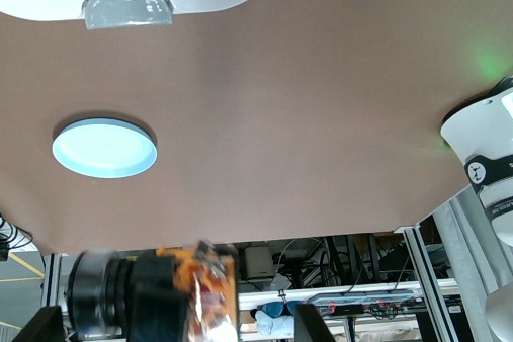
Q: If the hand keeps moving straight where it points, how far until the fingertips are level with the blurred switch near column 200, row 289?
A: 9.9 cm
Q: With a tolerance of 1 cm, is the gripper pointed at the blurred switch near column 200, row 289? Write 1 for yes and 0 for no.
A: 0
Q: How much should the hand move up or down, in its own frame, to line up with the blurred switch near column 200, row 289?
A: 3.4 cm down
